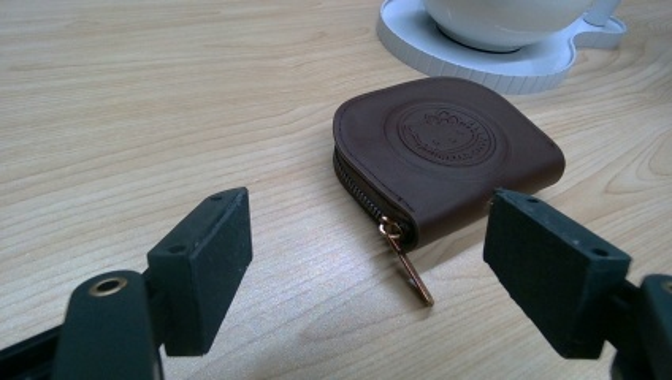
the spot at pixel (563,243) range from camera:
71 mm
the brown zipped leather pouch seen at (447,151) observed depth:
164 mm
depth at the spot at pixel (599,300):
67 mm
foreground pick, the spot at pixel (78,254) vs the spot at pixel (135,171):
the spot at pixel (78,254)
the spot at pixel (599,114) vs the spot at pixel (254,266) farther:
the spot at pixel (599,114)
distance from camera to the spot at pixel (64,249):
138 mm
